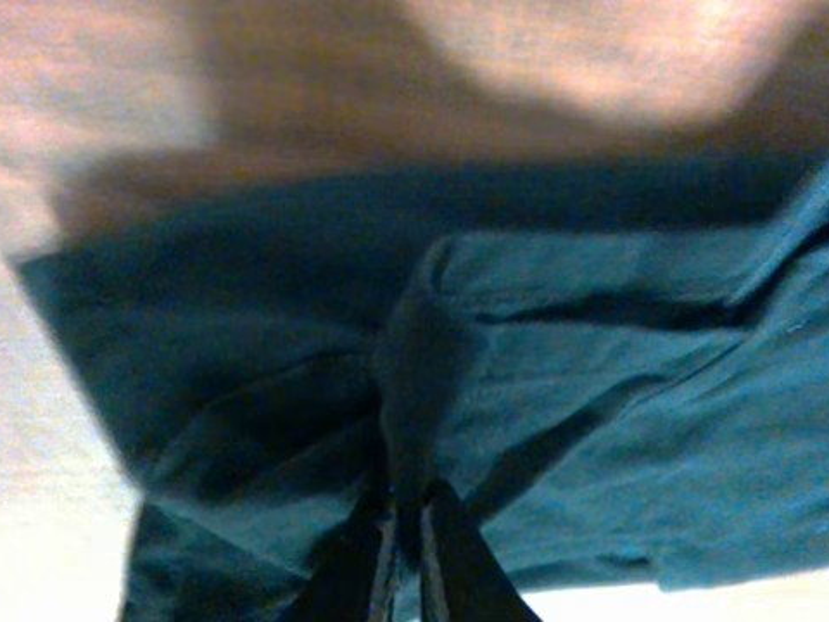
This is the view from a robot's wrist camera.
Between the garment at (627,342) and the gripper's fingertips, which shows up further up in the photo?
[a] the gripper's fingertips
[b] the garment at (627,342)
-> b
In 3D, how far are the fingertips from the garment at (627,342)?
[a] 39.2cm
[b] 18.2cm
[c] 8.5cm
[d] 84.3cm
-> c
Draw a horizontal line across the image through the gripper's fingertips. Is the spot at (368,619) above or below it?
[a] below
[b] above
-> a
